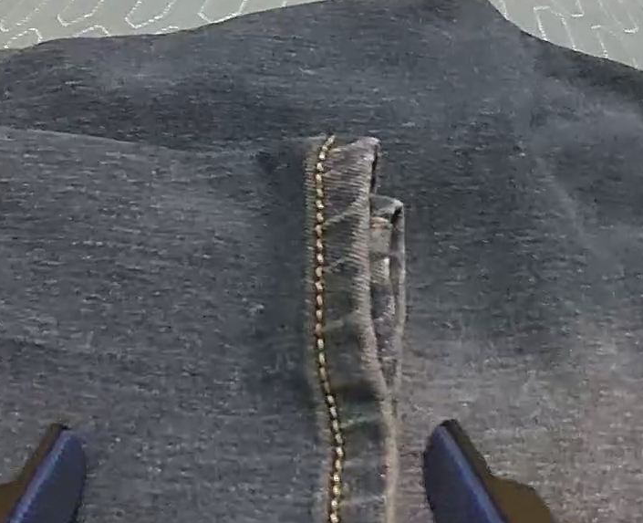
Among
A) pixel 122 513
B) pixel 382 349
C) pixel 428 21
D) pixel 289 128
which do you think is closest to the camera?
pixel 122 513

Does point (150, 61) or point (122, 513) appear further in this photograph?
point (150, 61)

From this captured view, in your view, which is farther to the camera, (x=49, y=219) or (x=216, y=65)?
(x=216, y=65)

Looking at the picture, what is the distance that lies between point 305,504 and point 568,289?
79 millimetres

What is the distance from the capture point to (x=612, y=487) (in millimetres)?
100

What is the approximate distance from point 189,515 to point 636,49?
0.29 m

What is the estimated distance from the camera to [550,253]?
0.13m

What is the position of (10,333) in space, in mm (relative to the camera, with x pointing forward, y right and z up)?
(112, -70, -16)

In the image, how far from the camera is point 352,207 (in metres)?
0.13

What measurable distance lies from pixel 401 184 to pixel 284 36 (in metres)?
0.07

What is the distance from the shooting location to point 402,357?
11.7 cm

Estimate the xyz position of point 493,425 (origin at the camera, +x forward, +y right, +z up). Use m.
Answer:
(0.109, 0.036, -0.033)

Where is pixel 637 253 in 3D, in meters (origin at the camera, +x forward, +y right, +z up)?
(0.137, 0.087, 0.003)

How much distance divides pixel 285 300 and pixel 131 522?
0.06m

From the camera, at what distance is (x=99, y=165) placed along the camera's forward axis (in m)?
0.14

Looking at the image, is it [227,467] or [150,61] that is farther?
[150,61]

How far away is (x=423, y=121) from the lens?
156 millimetres

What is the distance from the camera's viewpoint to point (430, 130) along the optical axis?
154 millimetres

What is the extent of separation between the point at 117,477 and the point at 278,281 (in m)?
0.05

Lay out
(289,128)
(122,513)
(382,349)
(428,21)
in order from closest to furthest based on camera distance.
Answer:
1. (122,513)
2. (382,349)
3. (289,128)
4. (428,21)

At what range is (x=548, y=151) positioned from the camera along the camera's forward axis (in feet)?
0.51

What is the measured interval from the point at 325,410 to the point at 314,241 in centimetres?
3.9

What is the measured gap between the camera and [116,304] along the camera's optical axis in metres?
0.12
